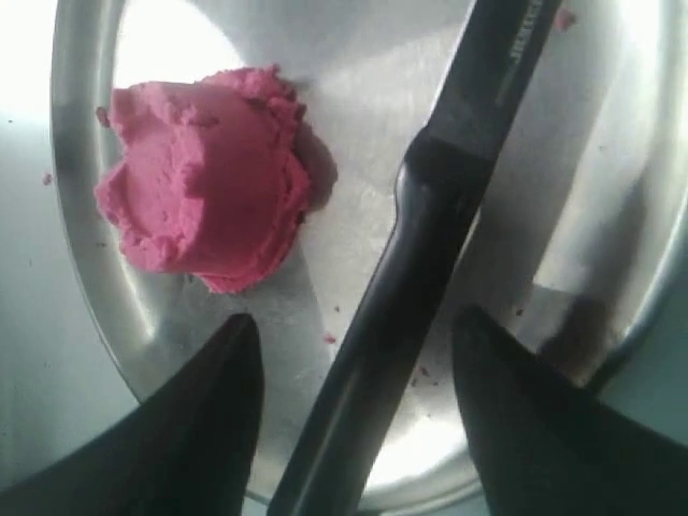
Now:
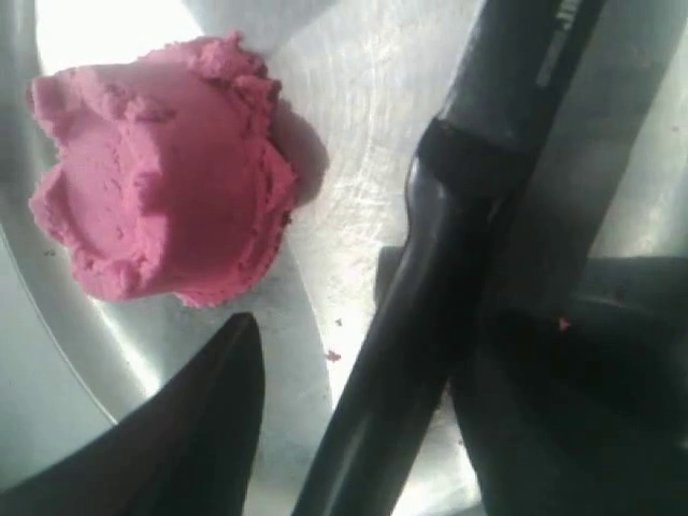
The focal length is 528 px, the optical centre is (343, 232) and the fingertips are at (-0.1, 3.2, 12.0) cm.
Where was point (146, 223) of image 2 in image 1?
[187, 204]
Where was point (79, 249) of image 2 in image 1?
[130, 229]
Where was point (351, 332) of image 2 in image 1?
[345, 318]
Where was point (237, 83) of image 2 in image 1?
[270, 103]
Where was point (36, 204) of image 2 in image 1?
[99, 191]
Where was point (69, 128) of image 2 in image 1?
[134, 131]
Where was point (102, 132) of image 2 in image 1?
[160, 135]
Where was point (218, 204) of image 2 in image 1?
[247, 199]
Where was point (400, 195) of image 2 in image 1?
[392, 197]
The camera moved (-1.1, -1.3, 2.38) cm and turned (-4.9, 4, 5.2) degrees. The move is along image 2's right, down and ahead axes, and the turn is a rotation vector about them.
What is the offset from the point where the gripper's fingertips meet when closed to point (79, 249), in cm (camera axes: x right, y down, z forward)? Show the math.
Match in image 1: (130, 229)
Lens distortion: small
With the camera's turn undone = (130, 229) rotated by (4.9, -4, -5.2) degrees = (84, 205)
Disparity in y = 205 − 249 = -44 px
Pixels from centre = 205 − 232 = -27 px
Depth = (focal length × move down − pixels from centre × move ahead) / disparity = (528 × (-1.3) − (-27) × 2.38) / (-44) = (-686.4 − (-64.26)) / (-44) = -622.14 / (-44) = 14.1 cm
Right of the camera = (x − centre x) × depth / focal length = (79 − 343) × 14.1 / 528 = -7.0 cm
Down from the camera = (y − centre y) × depth / focal length = (249 − 232) × 14.1 / 528 = 0.5 cm
From the fingertips = (right, down, depth) − fingertips = (-7.0, 0.5, 14.1) − (-0.1, 3.2, 12.0) = (-6.9, -2.7, 2.1) cm
Between the fingers? no
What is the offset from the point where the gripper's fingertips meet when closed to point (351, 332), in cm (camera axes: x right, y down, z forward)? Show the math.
Match in image 1: (345, 318)
Lens distortion: small
With the camera's turn undone = (345, 318) rotated by (4.9, -4, -5.2) degrees = (314, 273)
Disparity in y = 273 − 332 = -59 px
Pixels from centre = 273 − 232 = 41 px
Depth = (focal length × move down − pixels from centre × move ahead) / disparity = (528 × (-1.3) − 41 × 2.38) / (-59) = (-686.4 − 97.58) / (-59) = -783.98 / (-59) = 13.3 cm
Right of the camera = (x − centre x) × depth / focal length = (351 − 343) × 13.3 / 528 = 0.2 cm
Down from the camera = (y − centre y) × depth / focal length = (332 − 232) × 13.3 / 528 = 2.5 cm
From the fingertips = (right, down, depth) − fingertips = (0.2, 2.5, 13.3) − (-0.1, 3.2, 12.0) = (0.3, -0.7, 1.3) cm
Between the fingers? maybe
